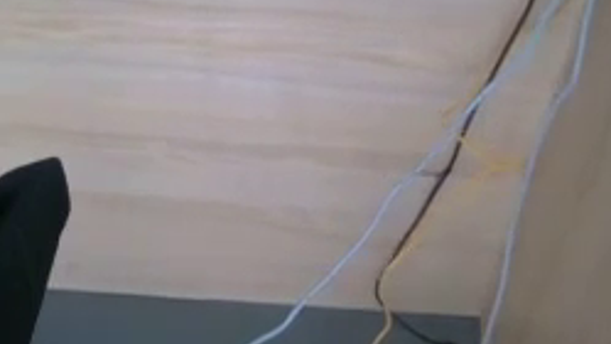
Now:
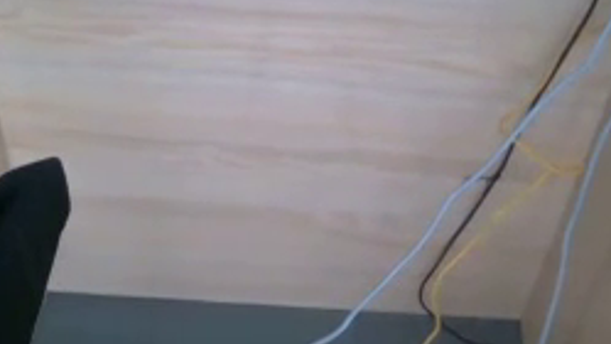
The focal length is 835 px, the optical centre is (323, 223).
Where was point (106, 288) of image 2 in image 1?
[59, 283]
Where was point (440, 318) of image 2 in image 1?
[391, 314]
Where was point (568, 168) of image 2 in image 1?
[516, 163]
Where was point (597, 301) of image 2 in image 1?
[541, 295]
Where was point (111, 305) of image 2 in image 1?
[68, 301]
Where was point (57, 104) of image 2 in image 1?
[5, 98]
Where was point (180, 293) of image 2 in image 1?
[137, 289]
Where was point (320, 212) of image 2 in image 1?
[272, 208]
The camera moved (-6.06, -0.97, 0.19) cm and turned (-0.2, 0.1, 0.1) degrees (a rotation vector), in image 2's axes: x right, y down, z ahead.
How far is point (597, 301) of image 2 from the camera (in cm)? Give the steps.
Match in image 1: (541, 295)
Lens distortion: small
Without the rotation = (541, 295) rotated by (0.2, -0.1, -0.1) degrees = (540, 292)
Shift in x = 540 - 597 = -57 px
Pixels from centre = 540 - 323 = 217 px
Depth = (focal length * move right - pixels from centre * move ahead) / shift = (835 * (-6.06) - 217 * 0.19) / (-57) = (-5060.1 - 41.23) / (-57) = -5101.33 / (-57) = 89.5 cm
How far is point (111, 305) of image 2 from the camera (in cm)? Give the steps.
Match in image 1: (68, 301)
Lens distortion: small
Without the rotation = (68, 301) rotated by (0.2, -0.1, -0.1) degrees = (67, 299)
Shift in x = 67 - 111 = -44 px
Pixels from centre = 67 - 323 = -256 px
Depth = (focal length * move right - pixels from centre * move ahead) / shift = (835 * (-6.06) - (-256) * 0.19) / (-44) = (-5060.1 - (-48.64)) / (-44) = -5011.46 / (-44) = 113.9 cm
